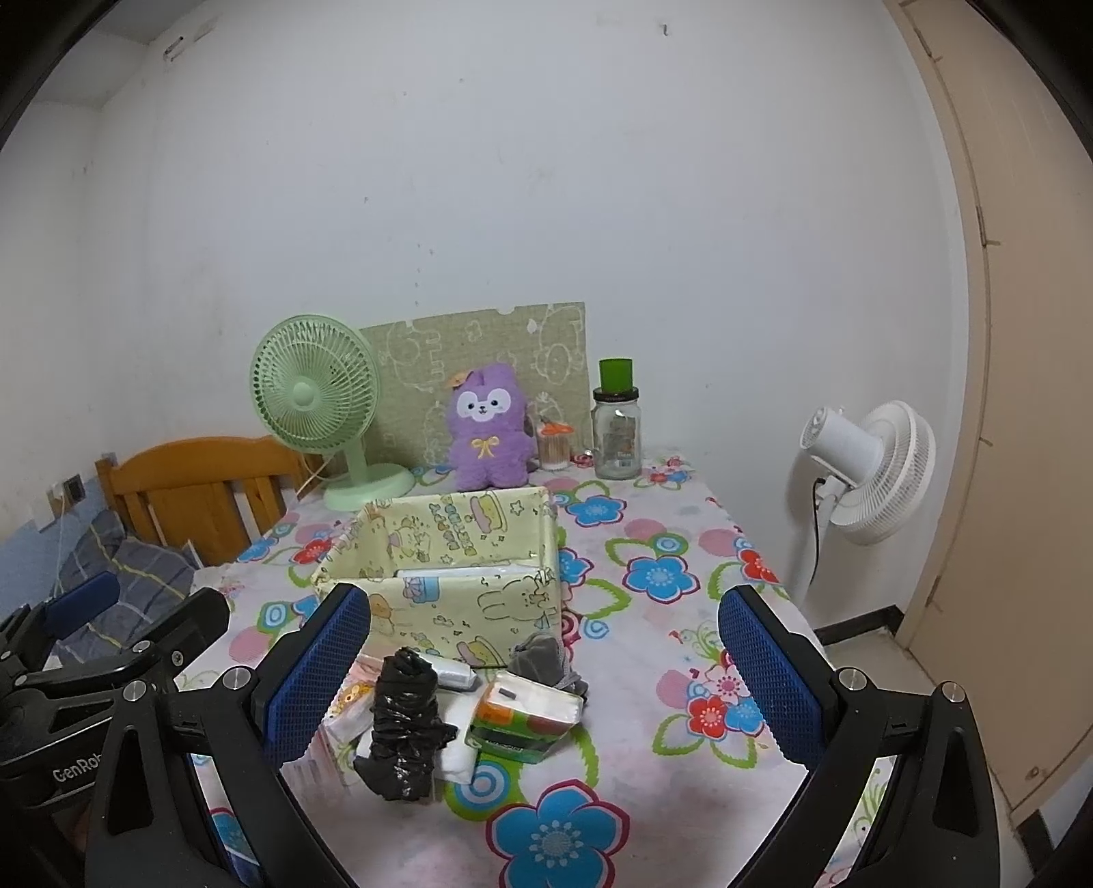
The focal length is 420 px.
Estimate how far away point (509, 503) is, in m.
0.432
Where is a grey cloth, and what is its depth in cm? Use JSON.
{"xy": [544, 660], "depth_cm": 27.2}
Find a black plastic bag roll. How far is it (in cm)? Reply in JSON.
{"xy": [404, 725], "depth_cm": 22.3}
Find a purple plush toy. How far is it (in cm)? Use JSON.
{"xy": [487, 427], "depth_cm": 67.5}
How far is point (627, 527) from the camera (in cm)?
53.5
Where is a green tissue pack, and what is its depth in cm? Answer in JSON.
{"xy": [527, 718], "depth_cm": 20.9}
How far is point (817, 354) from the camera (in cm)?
73.3
